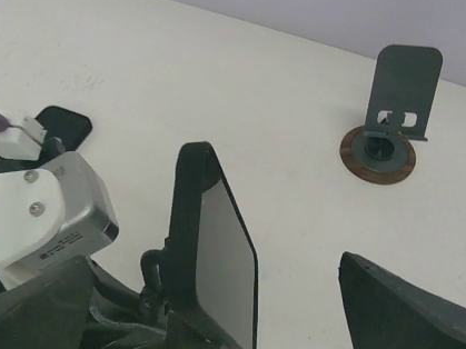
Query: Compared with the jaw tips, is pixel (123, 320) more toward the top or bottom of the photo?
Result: Pixel (123, 320) is nearer the bottom of the photo than the jaw tips.
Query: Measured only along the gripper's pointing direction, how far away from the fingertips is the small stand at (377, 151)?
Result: About 0.319 m.
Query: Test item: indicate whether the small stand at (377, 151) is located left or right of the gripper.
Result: I'd say right.
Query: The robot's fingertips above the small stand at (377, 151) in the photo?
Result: No.
